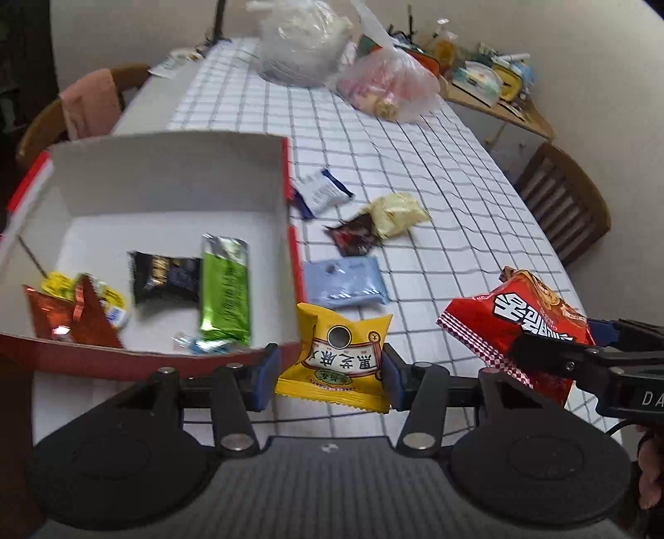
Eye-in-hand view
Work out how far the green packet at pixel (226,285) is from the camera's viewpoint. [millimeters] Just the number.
272
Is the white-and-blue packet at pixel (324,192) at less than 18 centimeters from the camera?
No.
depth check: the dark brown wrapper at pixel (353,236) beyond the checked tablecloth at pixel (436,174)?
No.
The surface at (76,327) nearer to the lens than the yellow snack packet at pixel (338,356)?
No.
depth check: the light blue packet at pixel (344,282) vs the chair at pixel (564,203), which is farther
chair
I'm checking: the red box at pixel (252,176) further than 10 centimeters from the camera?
Yes.
